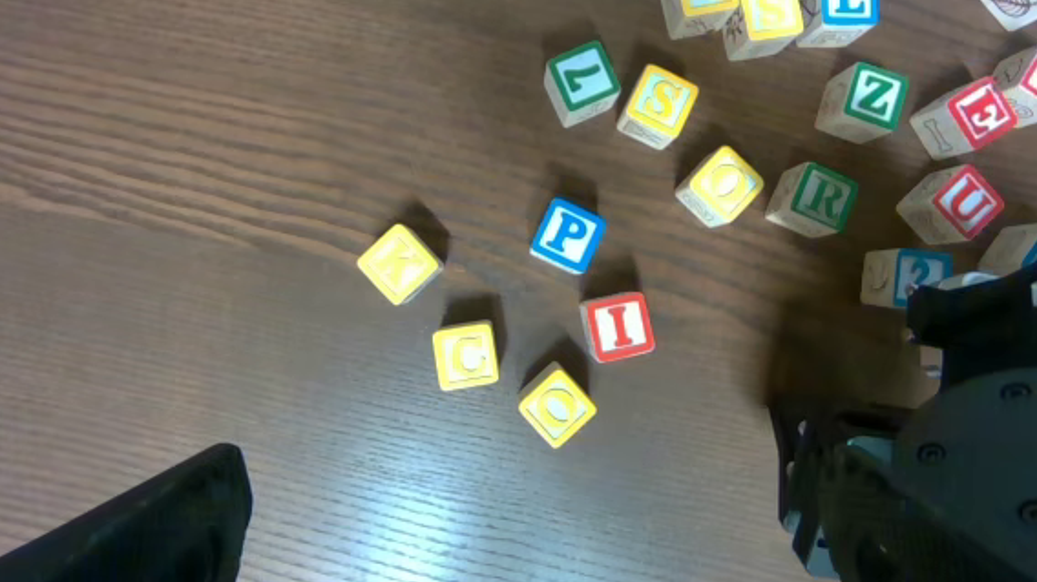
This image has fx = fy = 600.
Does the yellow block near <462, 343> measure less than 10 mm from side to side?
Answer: no
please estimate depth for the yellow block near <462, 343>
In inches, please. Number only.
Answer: 11.7
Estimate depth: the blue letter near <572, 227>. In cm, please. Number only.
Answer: 29.9
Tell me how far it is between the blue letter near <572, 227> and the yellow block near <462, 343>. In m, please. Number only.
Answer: 0.080
